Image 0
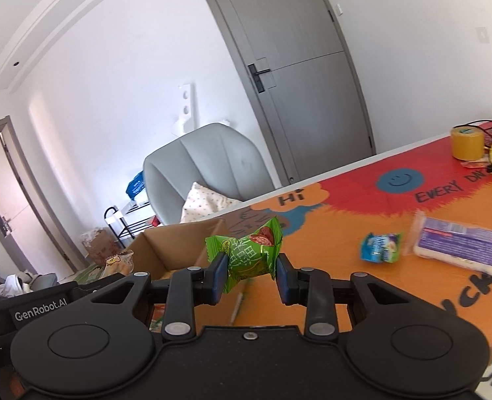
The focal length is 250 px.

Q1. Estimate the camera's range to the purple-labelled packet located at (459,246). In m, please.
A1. 0.2

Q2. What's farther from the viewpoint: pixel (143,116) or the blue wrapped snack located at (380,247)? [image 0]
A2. pixel (143,116)

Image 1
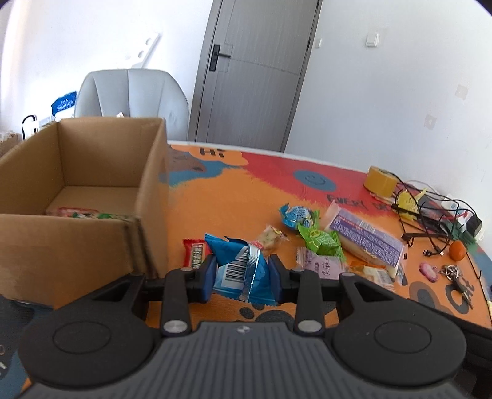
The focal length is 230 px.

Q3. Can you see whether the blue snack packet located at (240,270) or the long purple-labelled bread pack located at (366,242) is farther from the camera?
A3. long purple-labelled bread pack

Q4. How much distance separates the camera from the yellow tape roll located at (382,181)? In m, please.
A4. 0.4

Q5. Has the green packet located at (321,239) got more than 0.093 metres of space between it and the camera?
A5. yes

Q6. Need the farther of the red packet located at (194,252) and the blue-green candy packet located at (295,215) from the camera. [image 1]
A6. blue-green candy packet

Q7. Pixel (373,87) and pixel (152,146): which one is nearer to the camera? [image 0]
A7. pixel (373,87)

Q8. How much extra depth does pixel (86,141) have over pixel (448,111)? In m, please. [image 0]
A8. 1.2

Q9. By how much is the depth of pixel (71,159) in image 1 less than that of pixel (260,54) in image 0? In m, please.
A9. 1.3

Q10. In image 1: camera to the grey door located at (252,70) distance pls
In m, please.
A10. 1.6

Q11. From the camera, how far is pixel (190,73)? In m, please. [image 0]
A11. 1.6

